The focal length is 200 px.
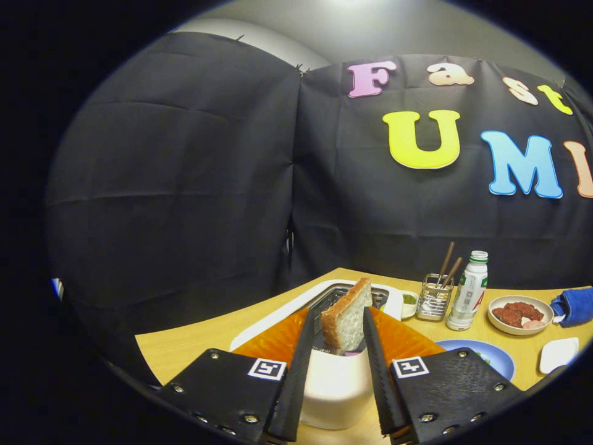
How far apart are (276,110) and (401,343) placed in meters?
0.989

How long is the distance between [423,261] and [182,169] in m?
0.912

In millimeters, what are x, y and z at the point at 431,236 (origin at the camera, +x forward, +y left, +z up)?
(558, -450, -54)

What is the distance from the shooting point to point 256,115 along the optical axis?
72.5cm

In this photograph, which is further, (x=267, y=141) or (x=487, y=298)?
(x=267, y=141)

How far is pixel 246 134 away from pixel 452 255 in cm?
93.2

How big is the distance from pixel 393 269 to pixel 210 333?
64.7cm

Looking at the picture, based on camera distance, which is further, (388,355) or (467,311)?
(467,311)

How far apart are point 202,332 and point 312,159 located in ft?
2.783

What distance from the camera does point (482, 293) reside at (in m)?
0.231

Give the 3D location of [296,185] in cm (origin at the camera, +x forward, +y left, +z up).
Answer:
(91.3, 0.3, 19.5)

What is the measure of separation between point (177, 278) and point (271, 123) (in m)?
0.803

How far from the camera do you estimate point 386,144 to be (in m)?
0.650

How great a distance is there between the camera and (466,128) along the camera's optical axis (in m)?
0.441

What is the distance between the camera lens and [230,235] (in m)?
0.727

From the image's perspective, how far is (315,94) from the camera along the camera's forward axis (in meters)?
0.841

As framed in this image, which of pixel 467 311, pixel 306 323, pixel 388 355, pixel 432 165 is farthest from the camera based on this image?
pixel 432 165

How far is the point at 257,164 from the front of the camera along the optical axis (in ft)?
2.547

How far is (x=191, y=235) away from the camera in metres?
0.625

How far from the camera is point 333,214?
80.0 cm

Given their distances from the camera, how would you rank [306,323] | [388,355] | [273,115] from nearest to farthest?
[388,355], [306,323], [273,115]

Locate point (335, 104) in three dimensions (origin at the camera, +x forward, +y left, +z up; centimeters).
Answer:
(78.3, -14.7, 65.0)

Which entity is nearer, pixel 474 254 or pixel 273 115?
pixel 474 254
